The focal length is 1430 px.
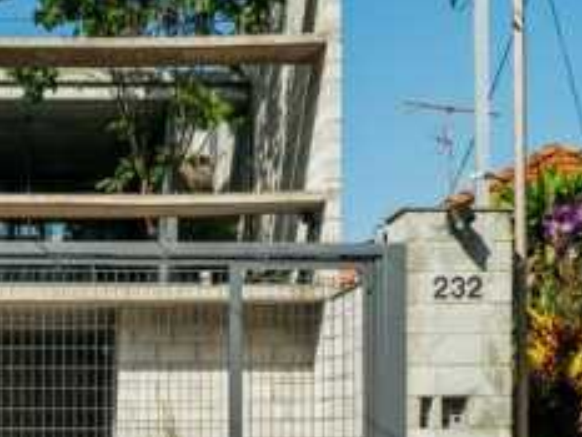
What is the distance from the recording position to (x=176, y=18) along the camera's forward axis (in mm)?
18683

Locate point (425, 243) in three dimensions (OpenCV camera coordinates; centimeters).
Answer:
(89, 17, 955)

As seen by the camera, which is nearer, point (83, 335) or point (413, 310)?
point (413, 310)

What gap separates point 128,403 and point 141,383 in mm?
250

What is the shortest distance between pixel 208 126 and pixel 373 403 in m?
9.46

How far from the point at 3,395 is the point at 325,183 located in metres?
4.48

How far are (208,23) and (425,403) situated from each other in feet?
33.3

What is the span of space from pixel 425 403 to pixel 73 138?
46.0ft

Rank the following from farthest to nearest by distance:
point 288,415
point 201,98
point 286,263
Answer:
1. point 201,98
2. point 288,415
3. point 286,263

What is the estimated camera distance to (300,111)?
1718 cm

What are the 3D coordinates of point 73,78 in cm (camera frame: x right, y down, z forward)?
(-296, -190, 1925)

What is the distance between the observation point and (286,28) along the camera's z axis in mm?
18634

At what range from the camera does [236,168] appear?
20.1 metres

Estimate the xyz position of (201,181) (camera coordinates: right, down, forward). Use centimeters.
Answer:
(-123, -51, 1943)

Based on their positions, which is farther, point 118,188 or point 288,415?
point 118,188

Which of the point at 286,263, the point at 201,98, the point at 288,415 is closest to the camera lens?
the point at 286,263

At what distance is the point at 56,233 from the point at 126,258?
12.4 meters

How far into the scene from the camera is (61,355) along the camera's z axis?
17.1m

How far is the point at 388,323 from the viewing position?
9513 mm

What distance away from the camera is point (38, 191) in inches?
1041

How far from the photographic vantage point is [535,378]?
1152cm

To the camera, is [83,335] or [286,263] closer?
[286,263]

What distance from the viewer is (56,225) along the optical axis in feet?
71.2
